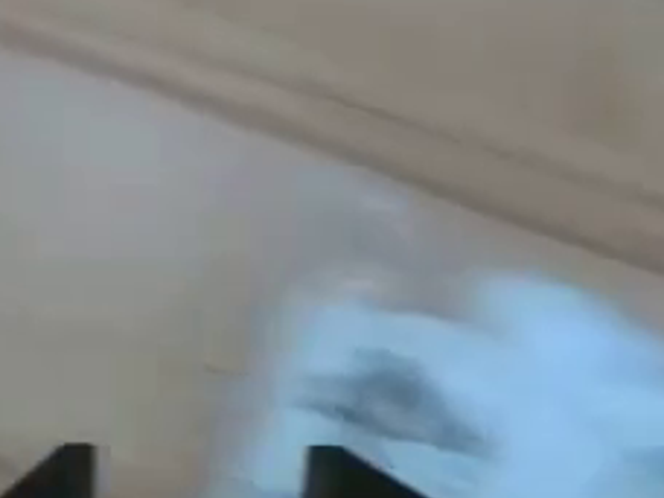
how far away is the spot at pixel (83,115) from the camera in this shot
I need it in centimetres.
roughly 18.4 centimetres
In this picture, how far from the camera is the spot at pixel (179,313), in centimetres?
roughly 18.1 centimetres
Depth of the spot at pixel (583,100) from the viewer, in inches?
roughly 7.9 inches
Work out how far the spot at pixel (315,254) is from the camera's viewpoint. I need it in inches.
roughly 7.4 inches
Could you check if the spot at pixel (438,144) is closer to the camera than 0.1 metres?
nope
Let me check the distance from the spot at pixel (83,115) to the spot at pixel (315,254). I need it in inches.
roughly 2.1 inches
